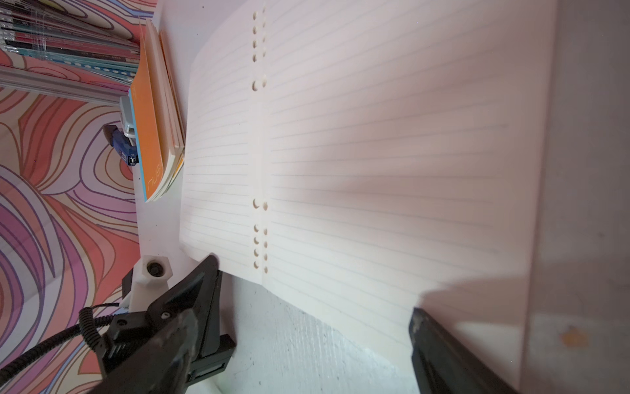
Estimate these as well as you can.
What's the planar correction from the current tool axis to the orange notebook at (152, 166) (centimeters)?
left by 24.2 centimeters, down by 2.6 centimeters
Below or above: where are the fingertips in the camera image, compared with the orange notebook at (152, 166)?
below
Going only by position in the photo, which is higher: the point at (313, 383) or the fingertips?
the fingertips
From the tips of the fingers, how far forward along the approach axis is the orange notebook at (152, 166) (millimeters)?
about 263 millimeters
